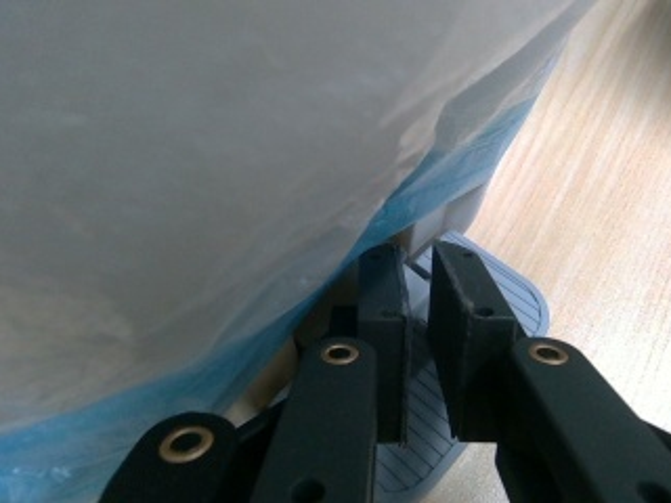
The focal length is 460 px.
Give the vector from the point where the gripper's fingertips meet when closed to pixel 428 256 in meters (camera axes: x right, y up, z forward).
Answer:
(0.006, 0.006, 0.009)

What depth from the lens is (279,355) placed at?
0.334ft

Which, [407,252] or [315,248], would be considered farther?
[407,252]

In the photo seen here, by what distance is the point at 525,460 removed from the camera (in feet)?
0.20

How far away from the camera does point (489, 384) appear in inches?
2.85

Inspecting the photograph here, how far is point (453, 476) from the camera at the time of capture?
0.293 feet

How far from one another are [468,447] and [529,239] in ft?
0.24

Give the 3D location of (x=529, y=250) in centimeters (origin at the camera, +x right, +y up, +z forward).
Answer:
(6.0, 0.0, 13.7)

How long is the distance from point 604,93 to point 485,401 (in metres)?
0.17

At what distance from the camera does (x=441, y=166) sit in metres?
0.10

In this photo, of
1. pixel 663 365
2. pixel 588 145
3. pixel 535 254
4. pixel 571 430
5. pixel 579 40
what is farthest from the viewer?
pixel 579 40

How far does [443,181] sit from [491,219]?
53mm

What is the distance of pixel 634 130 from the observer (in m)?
0.17

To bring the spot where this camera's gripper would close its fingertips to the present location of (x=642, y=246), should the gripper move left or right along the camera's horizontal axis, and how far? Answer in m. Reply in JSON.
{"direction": "right", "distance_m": 0.077}

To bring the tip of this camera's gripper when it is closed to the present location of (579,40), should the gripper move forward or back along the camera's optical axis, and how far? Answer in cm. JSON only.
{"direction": "forward", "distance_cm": 9.4}

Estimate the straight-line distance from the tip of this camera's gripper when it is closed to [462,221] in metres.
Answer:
0.03

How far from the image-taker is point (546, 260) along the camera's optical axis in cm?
13.4

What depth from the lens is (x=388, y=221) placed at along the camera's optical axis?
0.10m

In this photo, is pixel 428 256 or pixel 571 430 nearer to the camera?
pixel 571 430

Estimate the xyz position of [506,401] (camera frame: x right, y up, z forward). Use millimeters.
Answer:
(26, -23, 66)

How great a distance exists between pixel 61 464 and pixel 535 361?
92 millimetres

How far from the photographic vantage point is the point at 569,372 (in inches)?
2.28

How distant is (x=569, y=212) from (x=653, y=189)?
3.4cm

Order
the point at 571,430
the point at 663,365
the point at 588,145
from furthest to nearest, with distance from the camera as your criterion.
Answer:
the point at 588,145
the point at 663,365
the point at 571,430

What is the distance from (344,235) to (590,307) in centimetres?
8.0

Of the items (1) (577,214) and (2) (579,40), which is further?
(2) (579,40)

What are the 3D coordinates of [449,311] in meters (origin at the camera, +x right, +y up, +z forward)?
(0.021, -0.011, 0.082)
